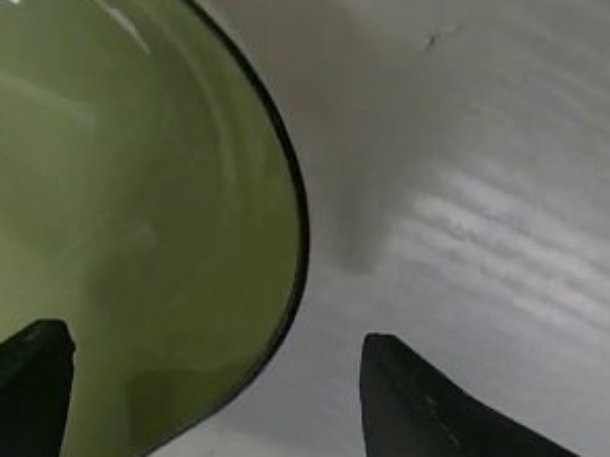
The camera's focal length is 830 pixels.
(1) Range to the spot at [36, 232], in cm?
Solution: Approx. 15.1 cm.
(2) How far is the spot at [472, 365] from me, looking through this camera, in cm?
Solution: Approx. 17.2 cm.
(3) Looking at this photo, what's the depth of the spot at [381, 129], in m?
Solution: Approx. 0.141 m.
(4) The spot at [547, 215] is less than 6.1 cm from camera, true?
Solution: No.
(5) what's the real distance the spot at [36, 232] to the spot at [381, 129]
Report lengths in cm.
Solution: Approx. 6.6 cm.
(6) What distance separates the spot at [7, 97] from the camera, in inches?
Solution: Approx. 5.3 in.
